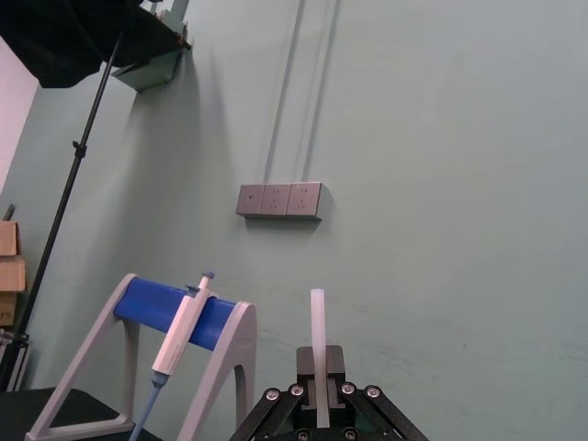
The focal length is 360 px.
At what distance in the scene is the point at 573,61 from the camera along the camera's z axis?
696 mm

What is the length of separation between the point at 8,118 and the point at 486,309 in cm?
288.0

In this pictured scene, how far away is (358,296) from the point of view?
0.799 m

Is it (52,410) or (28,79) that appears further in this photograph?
(28,79)

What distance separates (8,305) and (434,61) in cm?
188.5

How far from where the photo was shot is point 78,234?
1.561m

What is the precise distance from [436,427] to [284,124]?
2.729 feet

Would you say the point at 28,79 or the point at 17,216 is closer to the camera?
the point at 17,216

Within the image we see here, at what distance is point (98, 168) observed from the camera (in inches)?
63.42

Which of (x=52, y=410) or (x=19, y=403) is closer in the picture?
(x=52, y=410)

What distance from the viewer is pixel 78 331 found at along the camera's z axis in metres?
1.366

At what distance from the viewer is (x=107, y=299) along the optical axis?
1317mm

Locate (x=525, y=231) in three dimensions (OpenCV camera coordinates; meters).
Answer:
(0.419, 0.009, 0.662)

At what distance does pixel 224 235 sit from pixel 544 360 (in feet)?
2.659

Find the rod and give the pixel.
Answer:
(319, 332)

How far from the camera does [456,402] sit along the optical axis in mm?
648

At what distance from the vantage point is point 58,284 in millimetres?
1543

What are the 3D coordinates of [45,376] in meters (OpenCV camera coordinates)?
(-0.992, 0.590, 1.410)
